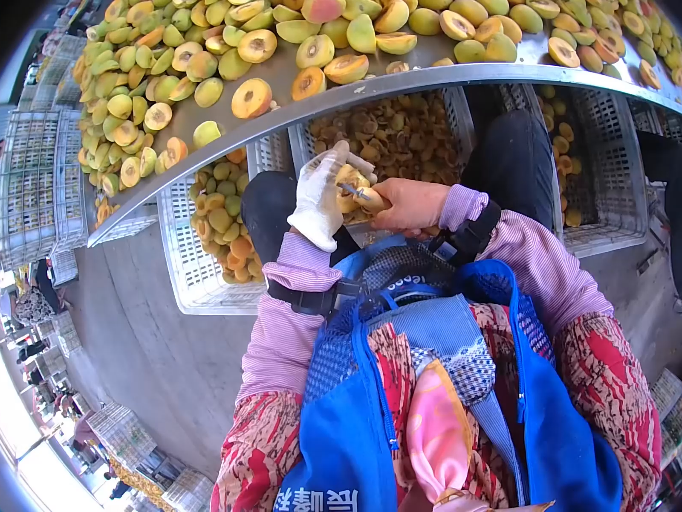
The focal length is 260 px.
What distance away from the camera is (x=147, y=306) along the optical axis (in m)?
1.11

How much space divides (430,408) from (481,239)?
18.1 centimetres

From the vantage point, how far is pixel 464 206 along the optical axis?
0.24 meters

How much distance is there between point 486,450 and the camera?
0.12m

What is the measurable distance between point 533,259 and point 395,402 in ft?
0.64

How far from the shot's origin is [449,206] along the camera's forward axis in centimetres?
25.3

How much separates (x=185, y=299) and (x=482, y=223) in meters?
0.77

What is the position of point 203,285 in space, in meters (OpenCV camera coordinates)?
(-0.450, 0.093, 0.771)

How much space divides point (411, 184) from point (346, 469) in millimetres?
276

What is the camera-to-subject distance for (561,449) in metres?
0.08

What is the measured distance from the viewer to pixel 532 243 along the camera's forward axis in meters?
0.22

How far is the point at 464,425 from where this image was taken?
13.3 cm

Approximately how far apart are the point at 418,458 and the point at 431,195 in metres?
0.24

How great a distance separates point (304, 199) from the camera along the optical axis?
0.30 metres

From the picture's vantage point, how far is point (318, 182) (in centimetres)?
28.9

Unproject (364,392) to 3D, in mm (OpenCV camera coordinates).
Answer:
(15, 94, 164)

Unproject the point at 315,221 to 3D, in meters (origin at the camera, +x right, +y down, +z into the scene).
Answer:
(-0.030, -0.040, 0.298)

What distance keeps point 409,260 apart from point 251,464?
30.8cm
